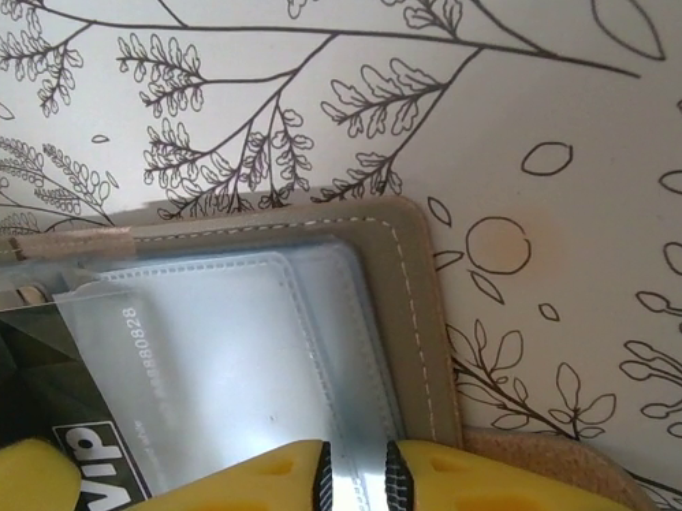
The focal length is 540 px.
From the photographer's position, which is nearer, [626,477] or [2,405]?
[626,477]

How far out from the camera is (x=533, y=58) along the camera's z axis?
6.3 centimetres

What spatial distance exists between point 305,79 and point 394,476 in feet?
0.203

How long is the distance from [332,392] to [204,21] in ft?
0.207

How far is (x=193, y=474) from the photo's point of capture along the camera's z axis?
0.112m

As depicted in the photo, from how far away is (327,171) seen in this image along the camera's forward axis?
0.083m

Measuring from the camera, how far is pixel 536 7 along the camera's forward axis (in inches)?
2.38

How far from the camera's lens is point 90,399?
0.111 meters

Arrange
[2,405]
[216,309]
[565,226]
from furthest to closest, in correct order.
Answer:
[2,405] → [216,309] → [565,226]

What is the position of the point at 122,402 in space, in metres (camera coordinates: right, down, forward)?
(-0.045, 0.030, 0.109)

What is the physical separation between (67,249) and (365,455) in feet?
0.223

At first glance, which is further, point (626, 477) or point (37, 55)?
point (37, 55)

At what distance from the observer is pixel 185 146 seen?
0.095 meters

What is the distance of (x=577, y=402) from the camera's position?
0.077 m

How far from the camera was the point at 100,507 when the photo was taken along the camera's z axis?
0.410 feet

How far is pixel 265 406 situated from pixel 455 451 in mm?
36

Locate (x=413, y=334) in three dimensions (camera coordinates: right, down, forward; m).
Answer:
(0.011, 0.012, 0.082)

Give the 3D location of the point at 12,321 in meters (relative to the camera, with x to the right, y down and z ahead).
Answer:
(-0.065, 0.013, 0.106)

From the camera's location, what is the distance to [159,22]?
0.285 ft

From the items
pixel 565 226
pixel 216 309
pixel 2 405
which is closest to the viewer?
pixel 565 226

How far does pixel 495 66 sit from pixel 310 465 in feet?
0.198

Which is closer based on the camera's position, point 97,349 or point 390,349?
point 390,349
